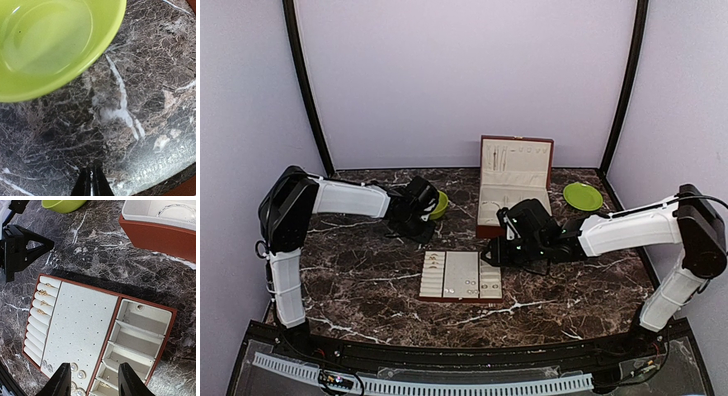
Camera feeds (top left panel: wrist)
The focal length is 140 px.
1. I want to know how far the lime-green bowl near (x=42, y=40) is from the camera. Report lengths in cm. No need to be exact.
Roughly 10 centimeters.
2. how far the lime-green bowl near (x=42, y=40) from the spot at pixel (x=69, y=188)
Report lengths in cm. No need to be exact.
Roughly 13 centimeters.
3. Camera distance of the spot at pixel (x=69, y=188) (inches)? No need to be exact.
Roughly 4 inches.
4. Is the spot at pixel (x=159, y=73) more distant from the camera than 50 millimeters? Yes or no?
Yes.
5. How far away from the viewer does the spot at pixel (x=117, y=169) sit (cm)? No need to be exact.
Roughly 10 centimeters.
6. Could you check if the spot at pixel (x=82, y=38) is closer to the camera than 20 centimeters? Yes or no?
Yes.
